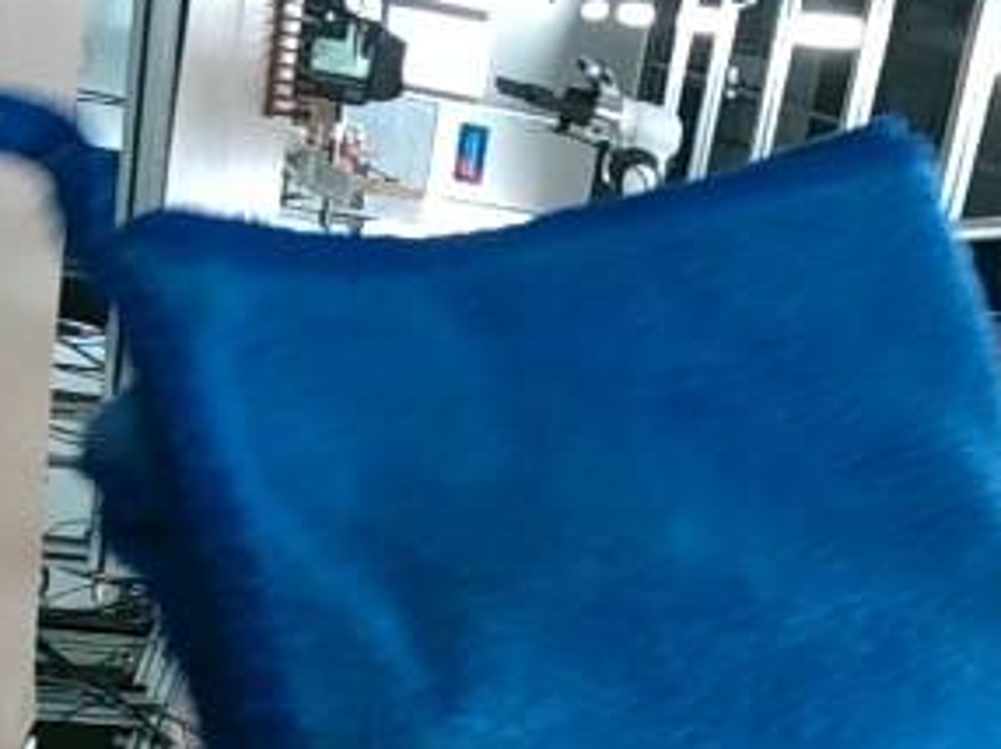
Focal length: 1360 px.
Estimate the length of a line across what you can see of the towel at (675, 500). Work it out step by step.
Physical span ≈ 11.2 cm
Opposite edges: (205, 731), (991, 346)
Span in pixels = √((991 − 205)² + (731 − 346)²) = 875 px
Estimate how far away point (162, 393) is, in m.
0.142
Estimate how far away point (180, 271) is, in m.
0.145
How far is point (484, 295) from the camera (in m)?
0.162
